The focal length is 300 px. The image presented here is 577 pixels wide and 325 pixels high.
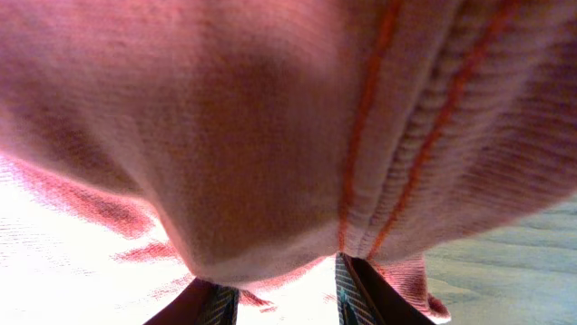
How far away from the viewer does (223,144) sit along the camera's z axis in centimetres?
8.8

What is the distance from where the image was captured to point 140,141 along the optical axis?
0.284 feet

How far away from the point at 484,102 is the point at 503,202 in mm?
39

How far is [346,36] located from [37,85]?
83 mm

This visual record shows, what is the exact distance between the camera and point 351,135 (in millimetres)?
88

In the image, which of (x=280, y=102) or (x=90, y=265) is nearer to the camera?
(x=280, y=102)

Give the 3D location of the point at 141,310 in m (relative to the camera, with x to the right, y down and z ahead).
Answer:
(-0.070, 0.071, 0.139)

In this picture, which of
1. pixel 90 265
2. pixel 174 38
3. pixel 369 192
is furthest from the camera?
pixel 90 265

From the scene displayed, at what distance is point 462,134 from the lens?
0.087 metres

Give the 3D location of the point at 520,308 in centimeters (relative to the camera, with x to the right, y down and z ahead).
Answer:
(10.0, 6.3, 12.7)

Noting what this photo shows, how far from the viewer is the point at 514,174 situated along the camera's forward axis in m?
0.092

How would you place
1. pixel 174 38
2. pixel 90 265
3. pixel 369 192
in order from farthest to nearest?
1. pixel 90 265
2. pixel 369 192
3. pixel 174 38

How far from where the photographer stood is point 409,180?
9.5cm

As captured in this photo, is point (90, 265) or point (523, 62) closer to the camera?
point (523, 62)

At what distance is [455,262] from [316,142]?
0.079 m

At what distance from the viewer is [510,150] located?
90 millimetres

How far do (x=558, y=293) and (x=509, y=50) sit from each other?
4.25 inches

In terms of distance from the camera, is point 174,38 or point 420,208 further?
point 420,208

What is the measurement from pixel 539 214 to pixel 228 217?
106mm

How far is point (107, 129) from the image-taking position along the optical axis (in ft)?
0.279

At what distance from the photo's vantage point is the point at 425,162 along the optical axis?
0.091 m

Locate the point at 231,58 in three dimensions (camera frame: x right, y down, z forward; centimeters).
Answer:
(-1.5, -2.7, 7.6)

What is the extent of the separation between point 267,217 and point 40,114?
0.240ft
